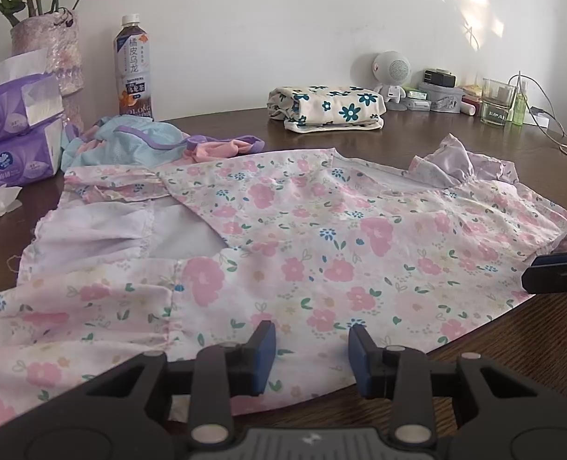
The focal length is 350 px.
1. Figure out whether the folded cloth seen at (x=327, y=108) or the dress seen at (x=304, y=259) is nearer the camera. Reply in plain English.
Out of the dress seen at (x=304, y=259) and the folded cloth seen at (x=327, y=108), closest to the camera is the dress.
2. Figure out whether the bottle seen at (x=133, y=69) or the spot at pixel (x=516, y=339) is nearer the camera. Reply in plain English.
Out of the spot at pixel (x=516, y=339) and the bottle seen at (x=133, y=69), closest to the camera is the spot at pixel (x=516, y=339).
3. Figure out whether the spot at pixel (x=488, y=222) or the spot at pixel (x=95, y=170) is nearer the camera. Reply in plain English.
Out of the spot at pixel (x=95, y=170) and the spot at pixel (x=488, y=222), closest to the camera is the spot at pixel (x=488, y=222).
4. Figure out whether the spot at pixel (x=395, y=42) or the spot at pixel (x=260, y=291) is nearer the camera. Reply in plain English.
Out of the spot at pixel (x=260, y=291) and the spot at pixel (x=395, y=42), closest to the camera is the spot at pixel (x=260, y=291).
5. Figure out whether the spot at pixel (x=245, y=236) or the spot at pixel (x=364, y=318) is nearer the camera. Reply in plain English.
Out of the spot at pixel (x=364, y=318) and the spot at pixel (x=245, y=236), closest to the camera is the spot at pixel (x=364, y=318).
